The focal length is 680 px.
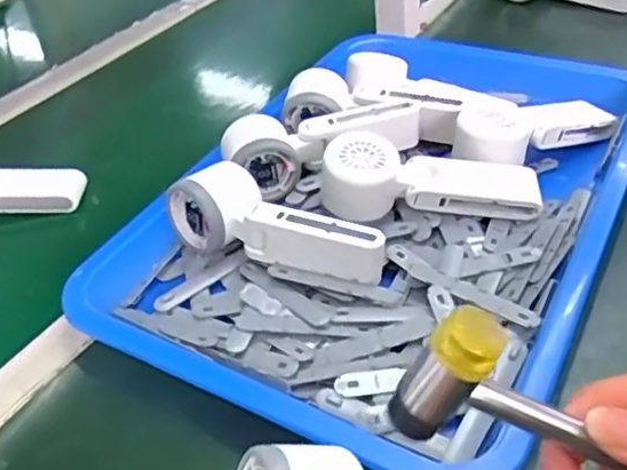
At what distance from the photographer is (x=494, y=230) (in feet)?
1.680

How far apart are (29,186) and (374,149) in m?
0.332

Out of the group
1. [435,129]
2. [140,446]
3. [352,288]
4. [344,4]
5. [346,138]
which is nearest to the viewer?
[140,446]

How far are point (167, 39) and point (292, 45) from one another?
339 millimetres

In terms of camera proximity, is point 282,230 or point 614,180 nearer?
point 282,230

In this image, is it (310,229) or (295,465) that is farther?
(310,229)

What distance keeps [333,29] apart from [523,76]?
74.9 centimetres

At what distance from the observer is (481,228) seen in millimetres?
522

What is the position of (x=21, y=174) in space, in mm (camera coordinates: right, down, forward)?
(-272, -57, 632)

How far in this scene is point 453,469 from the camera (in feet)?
1.144

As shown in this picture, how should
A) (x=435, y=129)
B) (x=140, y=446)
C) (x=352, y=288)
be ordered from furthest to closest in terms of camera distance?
(x=435, y=129) → (x=352, y=288) → (x=140, y=446)

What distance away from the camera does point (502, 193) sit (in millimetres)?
508

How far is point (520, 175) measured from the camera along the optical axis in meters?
0.525

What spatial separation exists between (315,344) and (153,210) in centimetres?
17.0

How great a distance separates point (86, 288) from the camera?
481 millimetres

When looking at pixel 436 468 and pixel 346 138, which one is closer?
pixel 436 468

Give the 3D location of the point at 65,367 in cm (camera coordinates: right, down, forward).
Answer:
(-17.1, 9.2, 47.2)

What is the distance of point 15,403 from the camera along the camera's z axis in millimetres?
450

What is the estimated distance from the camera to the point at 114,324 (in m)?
0.451

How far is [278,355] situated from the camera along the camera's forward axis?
0.438 metres

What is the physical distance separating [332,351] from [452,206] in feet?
0.508

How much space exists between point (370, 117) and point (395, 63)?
109mm

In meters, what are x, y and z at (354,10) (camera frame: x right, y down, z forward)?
(0.080, -0.439, 1.316)
